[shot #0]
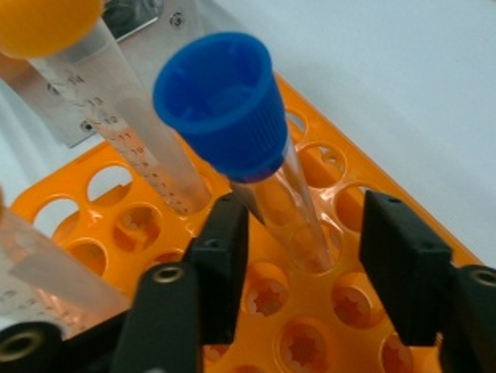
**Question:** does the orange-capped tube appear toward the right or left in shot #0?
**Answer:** Left

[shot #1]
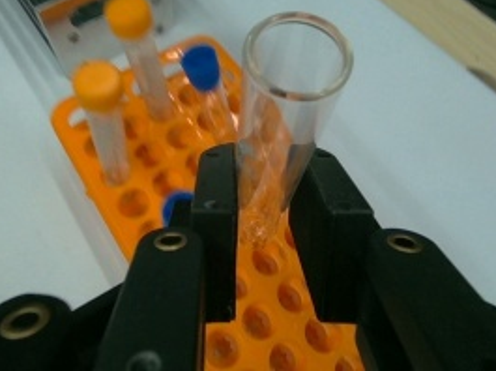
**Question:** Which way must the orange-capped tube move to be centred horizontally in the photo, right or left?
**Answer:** Right

